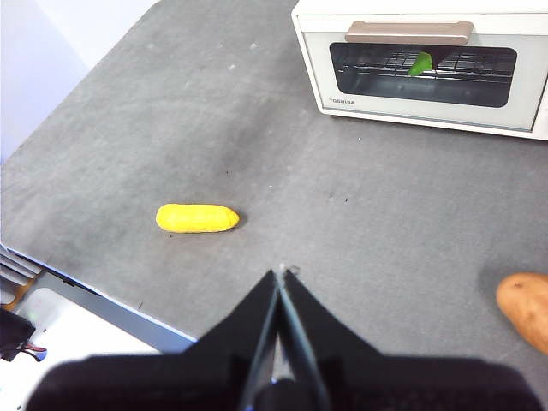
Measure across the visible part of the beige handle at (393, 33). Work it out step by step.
Physical span ~ 12.9 cm
Edge pixels: (347, 33), (470, 33)
Span in the image = 470 - 347 = 123 px
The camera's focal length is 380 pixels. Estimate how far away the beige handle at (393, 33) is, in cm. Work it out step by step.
Depth = focal length * physical span / span in the image = 380 * 12.9 / 123 = 39.9 cm
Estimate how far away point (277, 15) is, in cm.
86.3
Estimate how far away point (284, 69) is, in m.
0.75
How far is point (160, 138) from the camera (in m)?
0.75
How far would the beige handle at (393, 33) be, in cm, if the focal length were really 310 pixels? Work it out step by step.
Depth = focal length * physical span / span in the image = 310 * 12.9 / 123 = 32.5 cm
